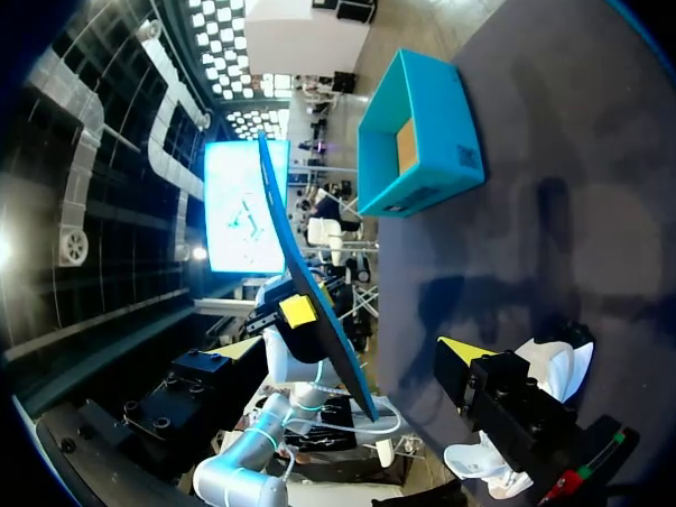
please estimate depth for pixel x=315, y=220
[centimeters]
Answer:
300.7 centimeters, roughly.
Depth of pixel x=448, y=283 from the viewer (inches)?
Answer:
I'd estimate 18.2 inches.
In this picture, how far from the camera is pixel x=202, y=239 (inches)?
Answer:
229.1 inches, roughly.
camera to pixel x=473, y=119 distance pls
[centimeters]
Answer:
About 34.8 centimeters from the camera.
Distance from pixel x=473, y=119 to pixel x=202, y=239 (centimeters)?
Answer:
roughly 681.0 centimeters
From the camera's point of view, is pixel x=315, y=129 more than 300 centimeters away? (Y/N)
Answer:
Y
